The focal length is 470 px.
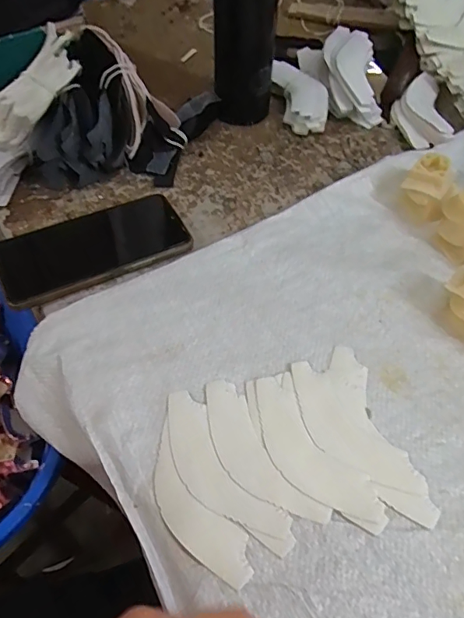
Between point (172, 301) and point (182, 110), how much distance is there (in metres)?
0.25

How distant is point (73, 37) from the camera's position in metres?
0.49

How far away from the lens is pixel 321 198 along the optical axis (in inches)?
18.02

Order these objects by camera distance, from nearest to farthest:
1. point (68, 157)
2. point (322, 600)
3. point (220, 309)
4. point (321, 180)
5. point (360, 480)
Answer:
1. point (322, 600)
2. point (360, 480)
3. point (220, 309)
4. point (68, 157)
5. point (321, 180)

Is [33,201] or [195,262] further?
[33,201]

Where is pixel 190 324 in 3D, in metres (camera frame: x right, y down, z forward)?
(-0.033, 0.013, 0.375)

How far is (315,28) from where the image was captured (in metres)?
0.69

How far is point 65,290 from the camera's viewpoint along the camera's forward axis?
385 mm

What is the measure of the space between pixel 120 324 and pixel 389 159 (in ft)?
1.04

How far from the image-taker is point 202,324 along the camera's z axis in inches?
14.84

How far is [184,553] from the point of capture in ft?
0.93

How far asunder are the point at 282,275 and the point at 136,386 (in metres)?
0.16

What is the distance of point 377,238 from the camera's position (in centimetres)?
43.8

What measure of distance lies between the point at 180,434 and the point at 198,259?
16.0 centimetres

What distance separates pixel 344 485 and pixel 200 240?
0.788ft

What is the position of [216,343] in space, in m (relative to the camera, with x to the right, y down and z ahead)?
(-0.012, 0.027, 0.369)

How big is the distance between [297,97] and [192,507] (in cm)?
45.4

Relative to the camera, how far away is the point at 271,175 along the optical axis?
0.49m

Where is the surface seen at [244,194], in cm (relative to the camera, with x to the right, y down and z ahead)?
(1.3, -11.7, 47.6)

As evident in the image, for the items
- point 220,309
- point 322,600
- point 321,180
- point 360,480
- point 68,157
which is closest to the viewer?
point 322,600

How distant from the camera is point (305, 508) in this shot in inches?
11.74

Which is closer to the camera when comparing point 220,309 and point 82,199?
point 220,309

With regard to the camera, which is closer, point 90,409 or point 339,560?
point 339,560
